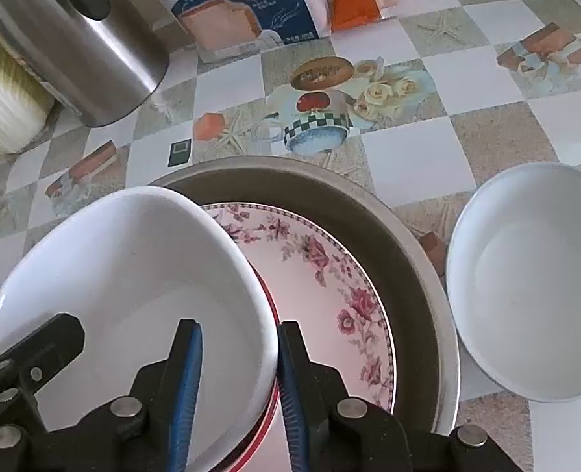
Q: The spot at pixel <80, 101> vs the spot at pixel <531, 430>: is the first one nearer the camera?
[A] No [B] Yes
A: A
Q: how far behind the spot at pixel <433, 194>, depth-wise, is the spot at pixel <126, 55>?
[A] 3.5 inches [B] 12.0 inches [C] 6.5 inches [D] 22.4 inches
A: A
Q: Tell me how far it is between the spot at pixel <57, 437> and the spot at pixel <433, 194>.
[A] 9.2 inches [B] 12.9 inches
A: A
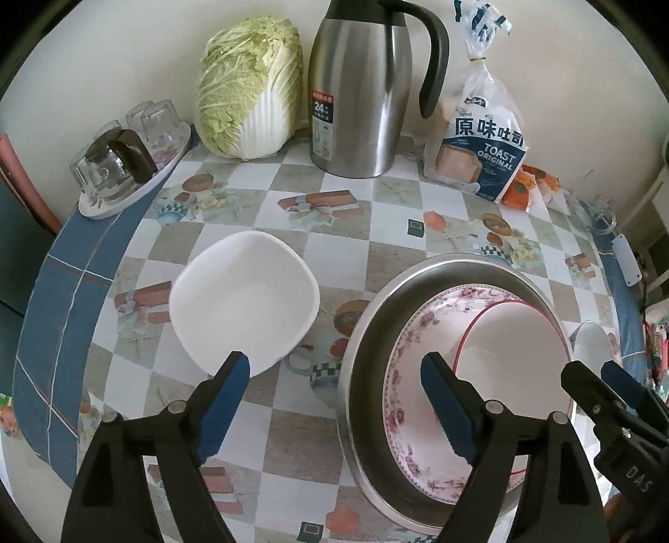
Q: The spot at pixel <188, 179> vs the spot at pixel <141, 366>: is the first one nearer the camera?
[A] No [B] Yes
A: A
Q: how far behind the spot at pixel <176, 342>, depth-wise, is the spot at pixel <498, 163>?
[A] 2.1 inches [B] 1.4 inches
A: B
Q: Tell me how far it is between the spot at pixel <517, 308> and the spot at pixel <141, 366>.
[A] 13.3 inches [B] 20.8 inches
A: A
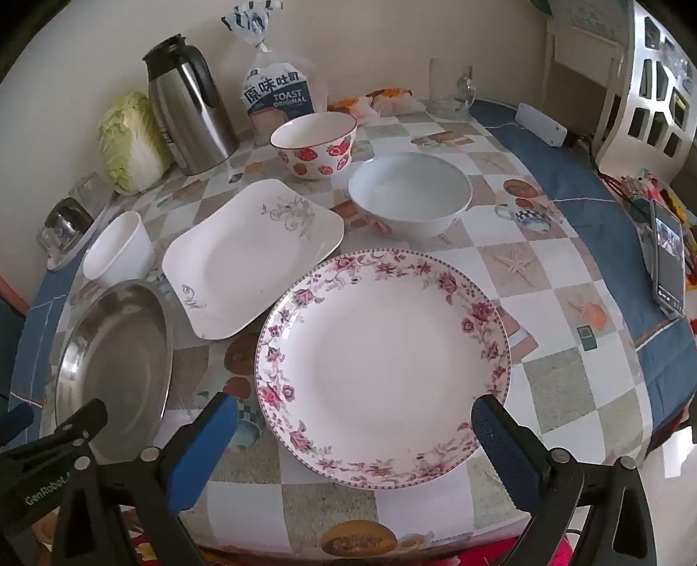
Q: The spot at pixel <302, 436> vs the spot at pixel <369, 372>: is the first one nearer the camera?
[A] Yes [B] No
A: A
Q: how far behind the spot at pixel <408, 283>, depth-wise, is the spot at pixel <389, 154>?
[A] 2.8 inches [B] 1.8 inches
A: B
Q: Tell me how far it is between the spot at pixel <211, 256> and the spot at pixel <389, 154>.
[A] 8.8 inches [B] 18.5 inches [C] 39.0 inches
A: A
